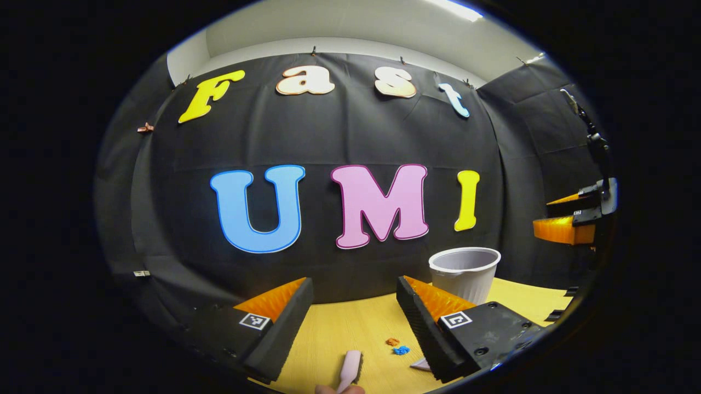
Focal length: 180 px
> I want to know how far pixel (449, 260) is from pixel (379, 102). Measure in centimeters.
approx 66.4 centimetres
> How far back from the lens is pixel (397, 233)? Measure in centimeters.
Somewhere near 55.5 centimetres.
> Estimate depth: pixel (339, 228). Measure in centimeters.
Around 51.7 centimetres.
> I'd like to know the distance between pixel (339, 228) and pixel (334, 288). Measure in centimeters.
Roughly 26.0 centimetres in a straight line.
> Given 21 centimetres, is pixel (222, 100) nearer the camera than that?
no
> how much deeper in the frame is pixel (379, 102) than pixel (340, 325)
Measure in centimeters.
I'd say 12.7 centimetres.
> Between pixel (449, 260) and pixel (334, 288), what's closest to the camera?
Pixel (449, 260).
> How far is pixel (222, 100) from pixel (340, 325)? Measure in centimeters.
Best guess: 100.5 centimetres.
